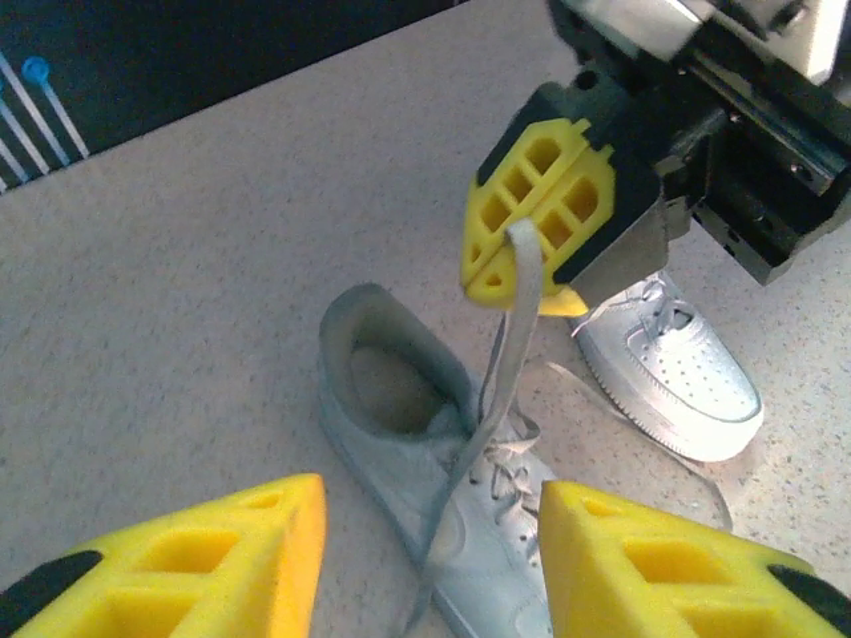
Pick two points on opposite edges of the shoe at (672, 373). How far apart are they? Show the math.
True size ≈ 7.9 cm
Edge pixels: (624, 410), (718, 340)
Size in pixels = √((718 - 624)² + (410 - 340)²) = 117 px
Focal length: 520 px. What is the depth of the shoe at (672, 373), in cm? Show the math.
Distance = focal length × true size / size in pixels = 520 × 7.9 / 117 = 35.1 cm
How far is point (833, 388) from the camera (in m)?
0.403
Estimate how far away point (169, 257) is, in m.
0.431
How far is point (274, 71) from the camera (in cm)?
57.8
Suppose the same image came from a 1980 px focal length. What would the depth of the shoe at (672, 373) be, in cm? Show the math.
Distance = focal length × true size / size in pixels = 1980 × 7.9 / 117 = 133.7 cm
